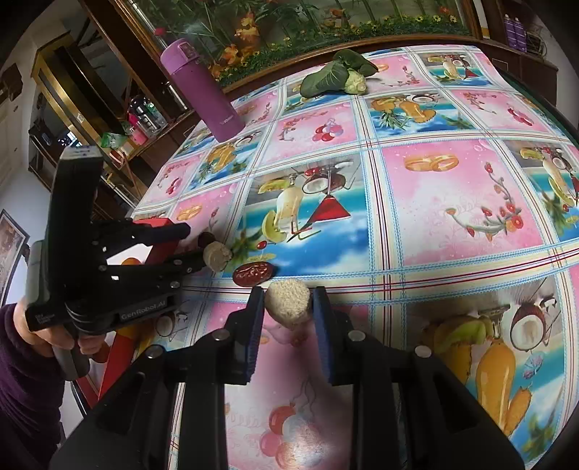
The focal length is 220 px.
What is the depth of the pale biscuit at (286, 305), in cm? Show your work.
Real size ≈ 2.7 cm
Edges: (284, 326), (289, 278)
Apparent size = √((289 - 284)² + (326 - 278)²) = 48 px
Distance from the camera = focal length × real size / apparent size = 220 × 2.7 / 48 = 12.4 cm
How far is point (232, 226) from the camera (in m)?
0.221
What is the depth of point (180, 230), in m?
0.208
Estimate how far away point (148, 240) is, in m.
0.182
